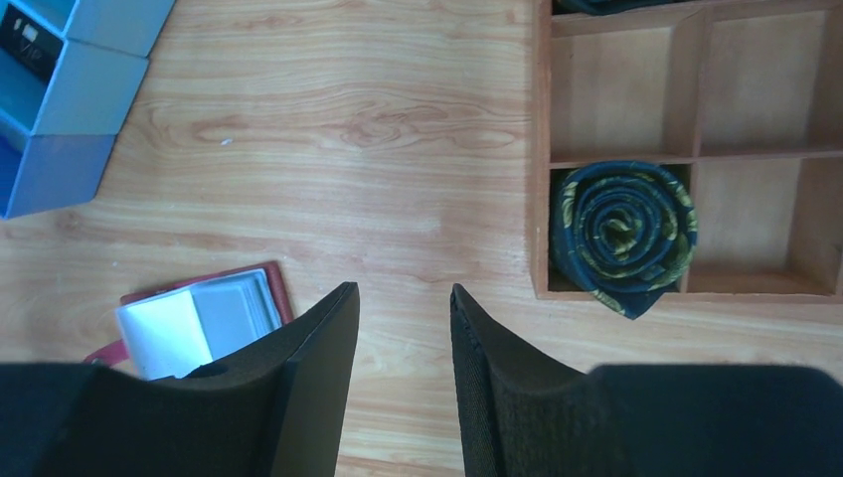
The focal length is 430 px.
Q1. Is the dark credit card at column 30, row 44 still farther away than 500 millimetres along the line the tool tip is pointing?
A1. no

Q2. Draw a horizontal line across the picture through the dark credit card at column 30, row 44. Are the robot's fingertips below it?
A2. yes

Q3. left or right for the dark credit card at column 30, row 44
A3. left

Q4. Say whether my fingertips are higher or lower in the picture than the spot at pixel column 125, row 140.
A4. lower

